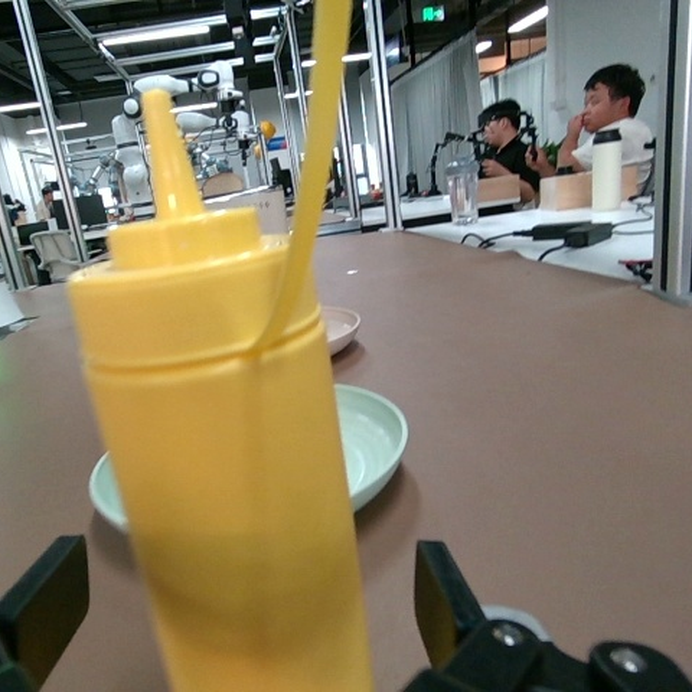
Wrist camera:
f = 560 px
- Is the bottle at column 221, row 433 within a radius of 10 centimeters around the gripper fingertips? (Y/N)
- Y.
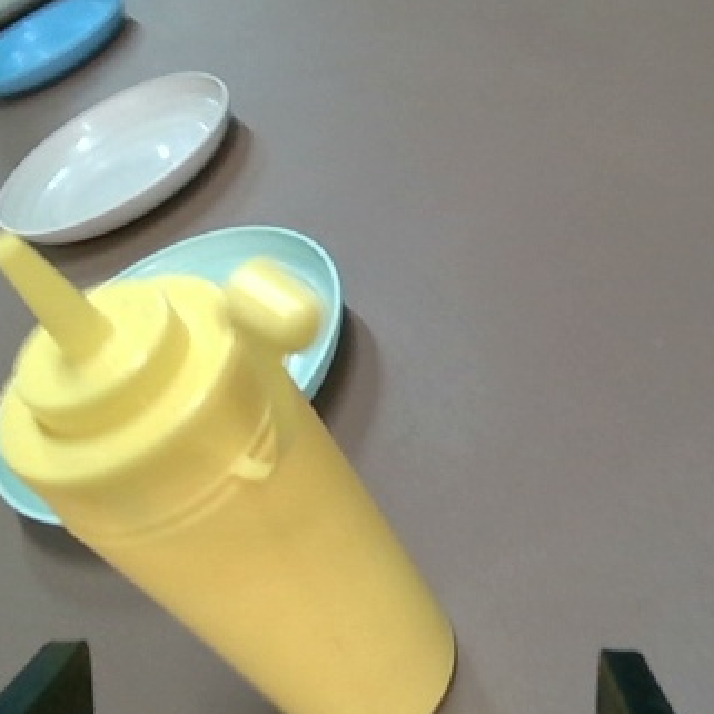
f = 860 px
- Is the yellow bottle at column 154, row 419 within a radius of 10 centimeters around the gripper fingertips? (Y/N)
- Y.
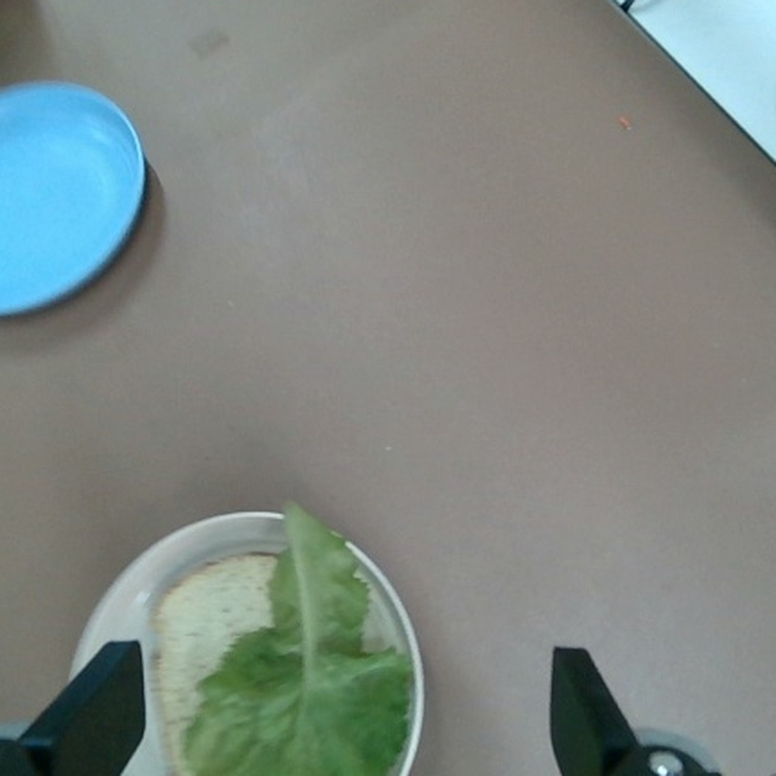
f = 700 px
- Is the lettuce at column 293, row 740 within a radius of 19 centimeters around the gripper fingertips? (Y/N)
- N.
